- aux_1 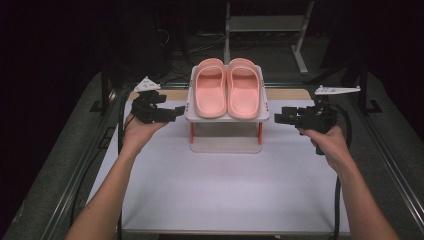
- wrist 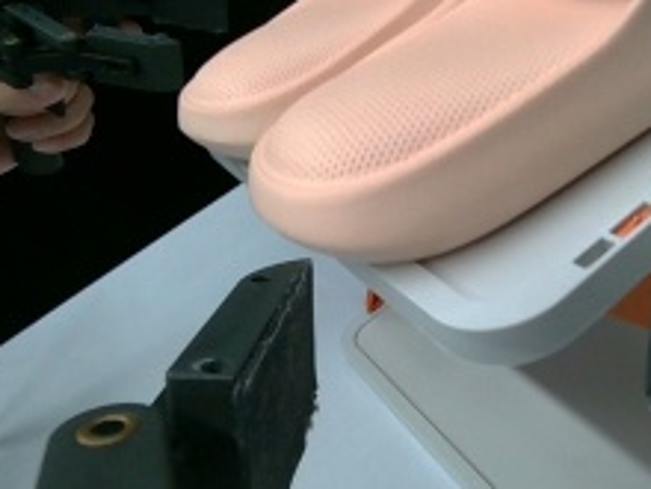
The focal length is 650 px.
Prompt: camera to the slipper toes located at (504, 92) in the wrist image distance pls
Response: 155mm.

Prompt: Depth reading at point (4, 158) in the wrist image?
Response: 408mm.

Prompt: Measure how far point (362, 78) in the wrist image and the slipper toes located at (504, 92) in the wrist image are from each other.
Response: 48mm.

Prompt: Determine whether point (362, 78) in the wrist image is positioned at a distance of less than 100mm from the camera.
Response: No.

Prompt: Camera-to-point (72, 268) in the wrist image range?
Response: 1212mm.

